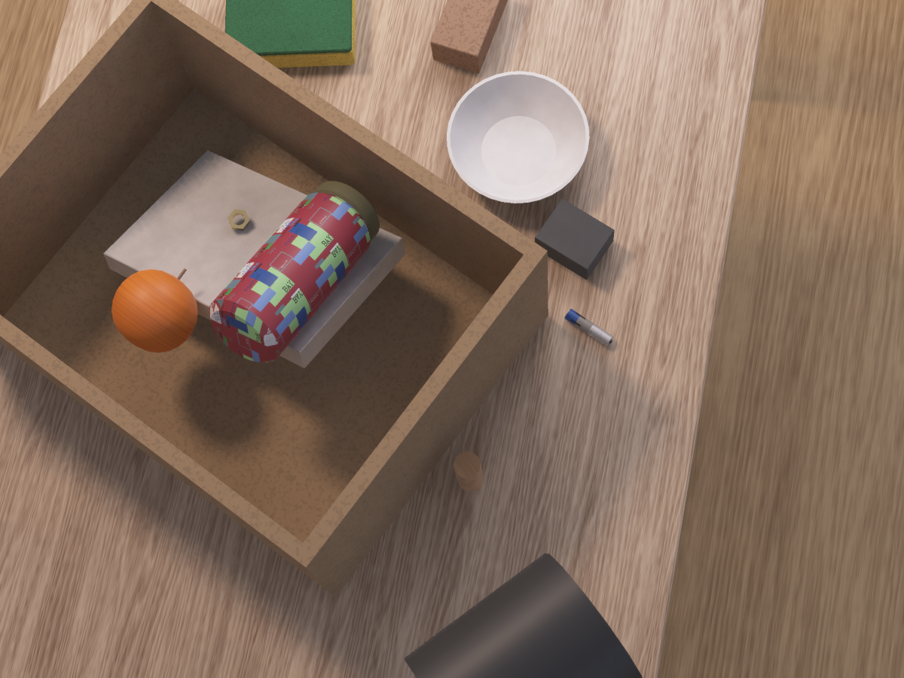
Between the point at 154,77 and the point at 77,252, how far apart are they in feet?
0.56

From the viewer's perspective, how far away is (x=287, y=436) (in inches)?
55.05

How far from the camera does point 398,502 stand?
4.419 feet

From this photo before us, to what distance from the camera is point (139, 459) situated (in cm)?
140.4

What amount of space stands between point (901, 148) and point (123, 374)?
1171mm

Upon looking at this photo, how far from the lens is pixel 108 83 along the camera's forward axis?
135.6 cm

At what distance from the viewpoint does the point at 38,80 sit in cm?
225.5

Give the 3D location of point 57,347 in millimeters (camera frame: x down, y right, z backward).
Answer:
(8, -344, -1433)

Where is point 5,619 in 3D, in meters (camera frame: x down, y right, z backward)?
(0.234, -0.373, -1.372)

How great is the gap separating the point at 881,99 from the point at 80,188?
1177 mm

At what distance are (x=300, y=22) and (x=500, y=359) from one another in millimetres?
369

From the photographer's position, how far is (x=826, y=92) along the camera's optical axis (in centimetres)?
218.0

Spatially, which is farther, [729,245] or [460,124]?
[729,245]

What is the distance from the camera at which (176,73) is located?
57.00 inches

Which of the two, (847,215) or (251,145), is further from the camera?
(847,215)

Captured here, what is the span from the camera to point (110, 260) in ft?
4.57

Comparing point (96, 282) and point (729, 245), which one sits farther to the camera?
point (729, 245)
